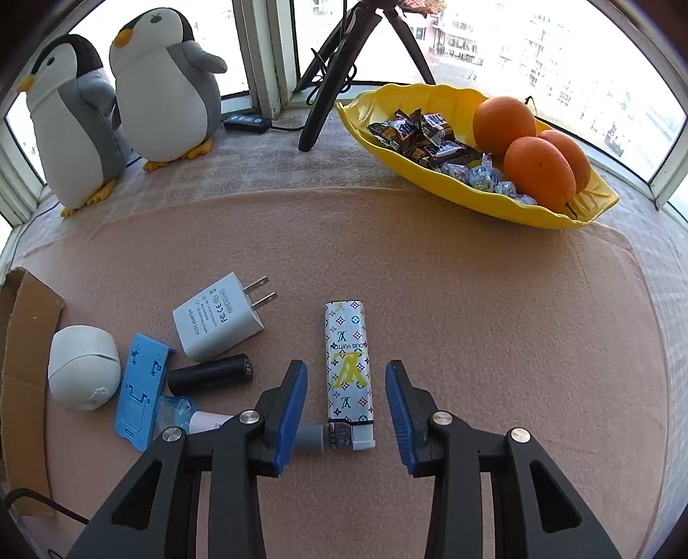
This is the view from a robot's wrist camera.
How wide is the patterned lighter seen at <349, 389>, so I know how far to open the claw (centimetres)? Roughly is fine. About 2 cm across.
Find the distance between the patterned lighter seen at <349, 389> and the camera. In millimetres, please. Approximately 129 mm.
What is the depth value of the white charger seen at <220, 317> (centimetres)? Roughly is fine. Looks like 13 cm.
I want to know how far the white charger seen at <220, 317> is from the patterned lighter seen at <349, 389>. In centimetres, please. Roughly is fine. Around 8 cm.
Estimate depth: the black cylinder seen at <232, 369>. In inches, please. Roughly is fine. Somewhere near 5 in.
